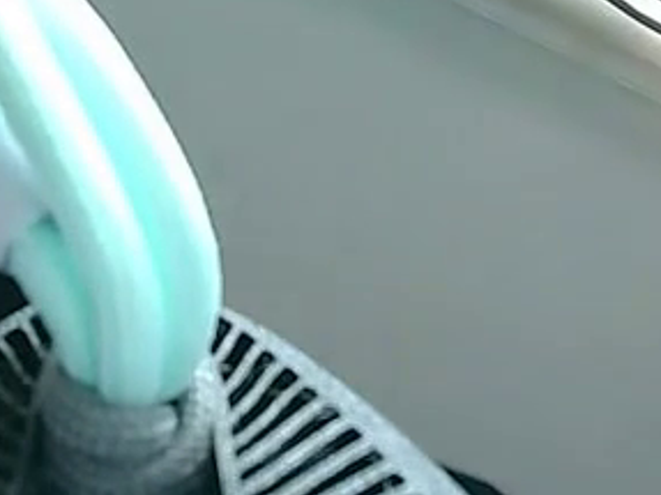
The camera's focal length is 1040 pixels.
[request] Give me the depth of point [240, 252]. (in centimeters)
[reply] 48.1
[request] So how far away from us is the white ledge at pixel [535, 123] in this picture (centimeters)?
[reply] 40.1
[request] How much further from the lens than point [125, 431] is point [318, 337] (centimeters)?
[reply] 38.8
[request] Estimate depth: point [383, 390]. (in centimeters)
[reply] 49.2
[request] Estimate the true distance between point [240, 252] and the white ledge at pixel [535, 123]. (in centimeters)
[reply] 15.1
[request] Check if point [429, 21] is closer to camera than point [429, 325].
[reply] yes
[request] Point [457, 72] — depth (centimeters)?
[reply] 40.0
